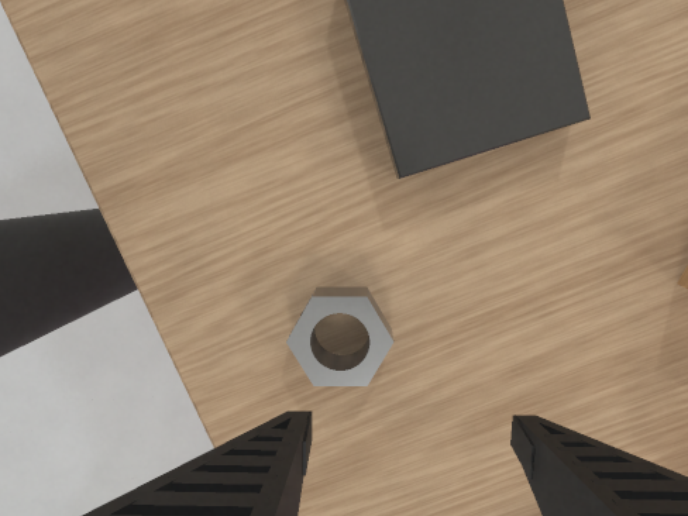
[request] Quick one: depth of the nut near (334, 364)?
[reply] 9.3 inches
[request] How far into the scene is the box near (463, 45), counting from the camera?
[reply] 8.2 inches
[request] Guess how far the spot at pixel (567, 220) is from the lens.
[reply] 9.3 inches
[request] Depth estimate for the spot at pixel (220, 215), please.
[reply] 9.6 inches
[request] Checking: how far is the spot at pixel (278, 131) from my camera right now?
[reply] 9.3 inches
